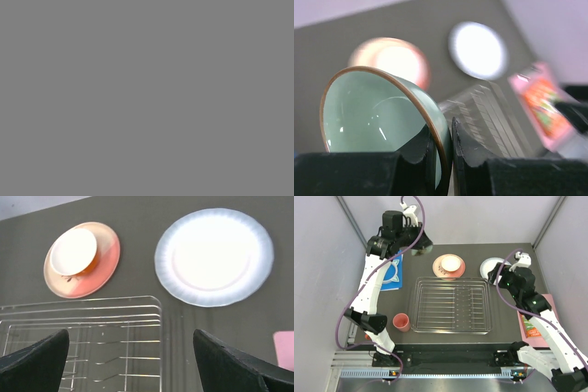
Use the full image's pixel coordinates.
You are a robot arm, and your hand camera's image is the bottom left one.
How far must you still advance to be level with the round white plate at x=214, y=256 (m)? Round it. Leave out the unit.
0.26
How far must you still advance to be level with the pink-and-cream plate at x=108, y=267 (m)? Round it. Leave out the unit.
0.30
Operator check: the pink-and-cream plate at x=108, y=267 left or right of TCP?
left
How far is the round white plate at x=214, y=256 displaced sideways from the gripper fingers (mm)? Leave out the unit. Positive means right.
157
